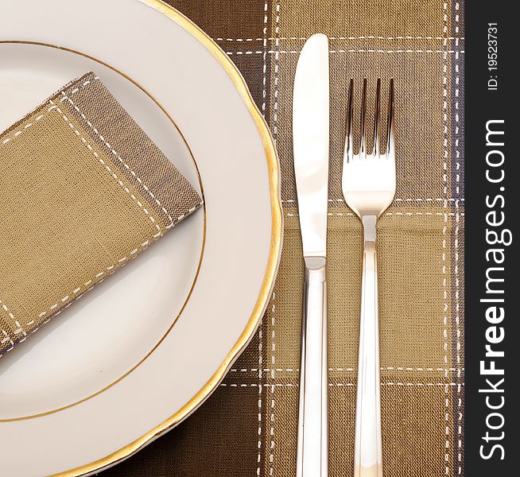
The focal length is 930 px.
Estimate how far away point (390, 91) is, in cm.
46.3
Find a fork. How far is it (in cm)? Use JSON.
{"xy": [370, 206], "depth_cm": 46.3}
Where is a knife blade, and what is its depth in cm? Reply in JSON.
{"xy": [312, 143], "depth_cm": 46.1}
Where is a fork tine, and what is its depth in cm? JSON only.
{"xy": [349, 124], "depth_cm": 46.0}
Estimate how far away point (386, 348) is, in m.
0.461
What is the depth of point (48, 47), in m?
0.443
